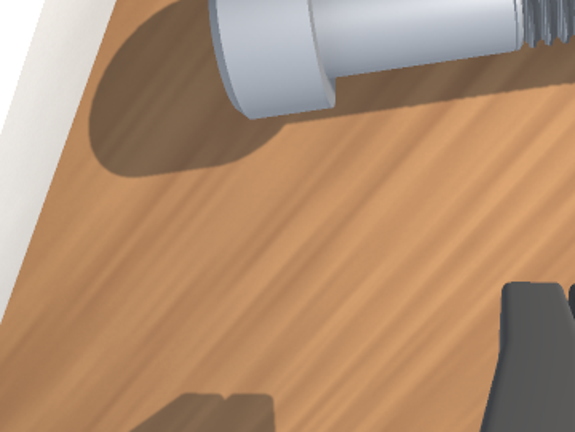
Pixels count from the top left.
Gripper-to-bolt seen at (489, 2) alignment offset, please.
Left: 0.010m and up: 0.045m
Is the surface at (299, 218) left or right of the robot hand?
Left
Give the straight-line distance between the surface at (521, 197) and the tool tip.
0.061m
